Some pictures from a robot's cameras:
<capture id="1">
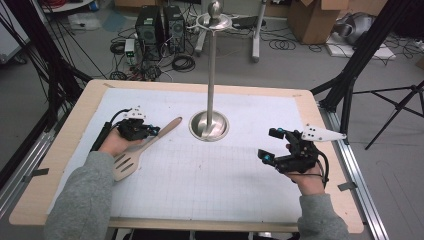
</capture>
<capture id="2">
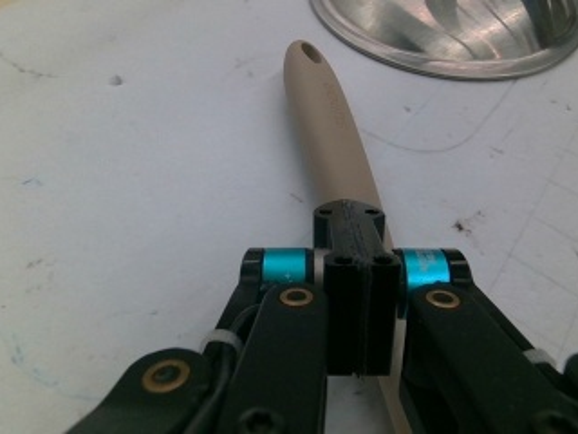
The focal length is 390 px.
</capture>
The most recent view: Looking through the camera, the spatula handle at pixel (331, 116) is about 131 millimetres away.
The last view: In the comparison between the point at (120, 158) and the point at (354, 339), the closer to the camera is the point at (354, 339).
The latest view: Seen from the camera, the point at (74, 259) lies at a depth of 128 millimetres.
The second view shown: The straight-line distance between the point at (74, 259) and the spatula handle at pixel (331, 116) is 95 millimetres.
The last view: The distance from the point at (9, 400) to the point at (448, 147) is 163 millimetres.
